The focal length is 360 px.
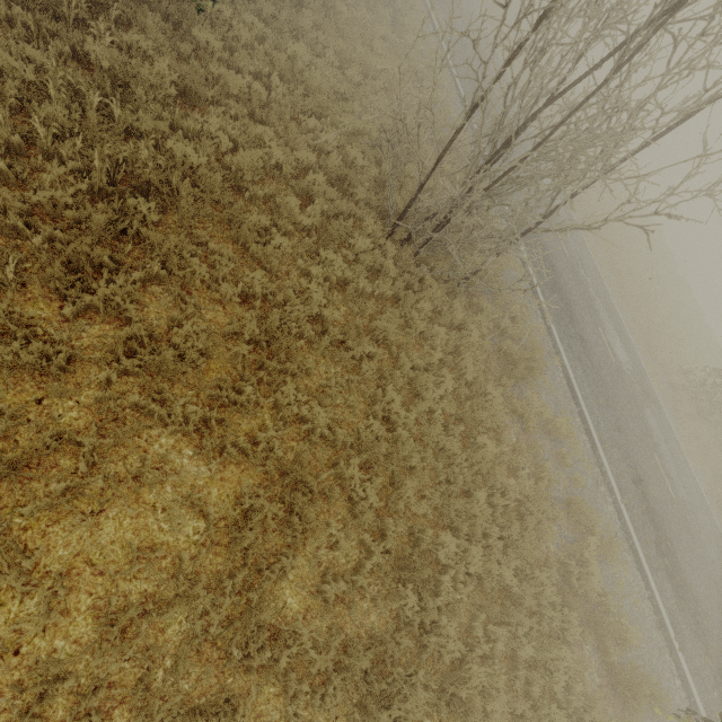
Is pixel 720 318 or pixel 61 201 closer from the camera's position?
pixel 61 201

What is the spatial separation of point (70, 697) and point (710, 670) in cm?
1417

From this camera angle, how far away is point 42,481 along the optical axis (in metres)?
4.04

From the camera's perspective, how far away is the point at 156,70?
21.3 ft

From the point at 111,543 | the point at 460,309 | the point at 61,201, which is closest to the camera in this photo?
the point at 111,543

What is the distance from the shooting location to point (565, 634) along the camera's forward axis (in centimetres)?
714

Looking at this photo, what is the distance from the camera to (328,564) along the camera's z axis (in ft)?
17.9

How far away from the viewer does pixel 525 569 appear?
7.50 metres

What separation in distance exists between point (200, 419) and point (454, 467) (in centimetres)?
472

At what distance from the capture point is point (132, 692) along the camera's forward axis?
3.80 metres

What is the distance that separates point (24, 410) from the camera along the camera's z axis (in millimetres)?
4188

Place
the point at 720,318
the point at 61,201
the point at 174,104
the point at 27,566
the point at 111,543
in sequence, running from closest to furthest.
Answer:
the point at 27,566 → the point at 111,543 → the point at 61,201 → the point at 174,104 → the point at 720,318

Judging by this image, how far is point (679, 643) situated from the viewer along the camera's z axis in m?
9.23

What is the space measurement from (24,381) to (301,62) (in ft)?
33.6

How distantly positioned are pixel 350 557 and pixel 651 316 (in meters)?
22.1

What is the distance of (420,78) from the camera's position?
1426 centimetres

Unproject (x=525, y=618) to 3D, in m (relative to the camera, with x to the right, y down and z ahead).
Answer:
(2.98, 4.68, 6.56)

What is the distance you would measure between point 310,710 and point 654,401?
1674 cm

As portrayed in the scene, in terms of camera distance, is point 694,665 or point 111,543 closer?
point 111,543

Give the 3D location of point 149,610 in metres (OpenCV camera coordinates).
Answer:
(-2.41, 2.85, 4.11)

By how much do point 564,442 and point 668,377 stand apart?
1164 cm

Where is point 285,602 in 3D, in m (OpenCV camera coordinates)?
(-1.02, 3.30, 4.93)

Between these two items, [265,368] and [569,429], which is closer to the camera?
[265,368]
